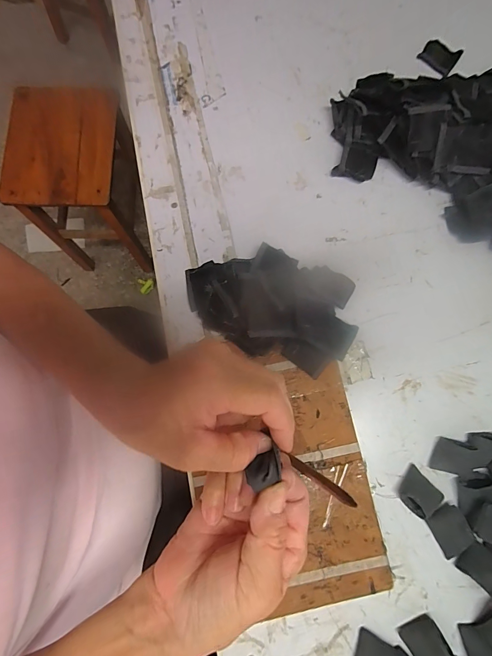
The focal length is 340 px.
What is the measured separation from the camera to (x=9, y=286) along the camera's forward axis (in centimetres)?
24.9

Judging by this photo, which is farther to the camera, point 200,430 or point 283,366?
point 283,366

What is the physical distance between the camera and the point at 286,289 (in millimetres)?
371

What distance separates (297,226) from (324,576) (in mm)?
383

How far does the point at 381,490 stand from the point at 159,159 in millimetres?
481

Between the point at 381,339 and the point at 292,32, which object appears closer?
the point at 381,339

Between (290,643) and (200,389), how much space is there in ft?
1.072

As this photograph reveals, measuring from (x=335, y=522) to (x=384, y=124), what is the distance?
467mm

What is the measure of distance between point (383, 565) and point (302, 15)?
2.373ft

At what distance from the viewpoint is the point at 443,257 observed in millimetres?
420

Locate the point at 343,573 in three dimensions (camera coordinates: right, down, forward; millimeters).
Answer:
(96, 242, 331)

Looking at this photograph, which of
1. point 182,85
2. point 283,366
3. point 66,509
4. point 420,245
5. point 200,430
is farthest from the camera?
point 182,85

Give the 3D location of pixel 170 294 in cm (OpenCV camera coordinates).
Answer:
(-9.0, -4.0, 40.2)

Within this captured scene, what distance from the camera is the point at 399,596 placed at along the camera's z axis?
0.338 meters

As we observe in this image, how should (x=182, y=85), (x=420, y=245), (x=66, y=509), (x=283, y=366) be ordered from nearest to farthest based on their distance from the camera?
(x=66, y=509) < (x=283, y=366) < (x=420, y=245) < (x=182, y=85)

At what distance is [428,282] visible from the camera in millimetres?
413

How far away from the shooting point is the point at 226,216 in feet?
1.394

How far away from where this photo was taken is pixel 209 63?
48.2 cm

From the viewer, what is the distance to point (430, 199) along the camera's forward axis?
17.31 inches

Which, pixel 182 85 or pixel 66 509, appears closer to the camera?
pixel 66 509

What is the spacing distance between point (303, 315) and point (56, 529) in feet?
0.928

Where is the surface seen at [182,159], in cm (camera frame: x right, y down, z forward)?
(-8.3, -22.2, 44.5)

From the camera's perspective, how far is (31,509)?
0.214 meters
